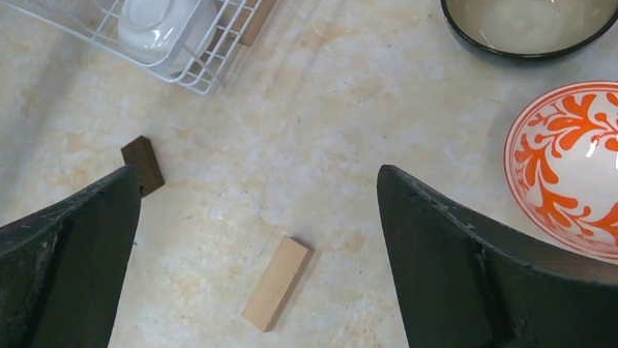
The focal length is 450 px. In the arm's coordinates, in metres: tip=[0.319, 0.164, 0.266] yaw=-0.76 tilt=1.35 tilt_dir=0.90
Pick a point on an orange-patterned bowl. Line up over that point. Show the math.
Orange-patterned bowl: at (607, 145)
Going straight down, the gripper lands at: (376, 268)
Offset right in the image ≈ 0.175 m
Offset up in the image ≈ 0.071 m
Image right, in the arm's axes = (cos(yaw), sin(yaw)) = (cos(-0.76), sin(-0.76)) = (0.725, -0.689)
Image up, in the arm's axes = (-sin(yaw), cos(yaw)) = (0.689, 0.725)
Move = offset right × image right + offset up × image up = 0.175 × (0.725, -0.689) + 0.071 × (0.689, 0.725) = (0.176, -0.069) m
Goal = tip + move = (0.319, 0.164) + (0.176, -0.069) = (0.495, 0.095) m
Distance to move = √(0.176² + (-0.069)²) = 0.189 m
Already lined up (within 0.02 m)? 0.189 ≥ 0.02, so no
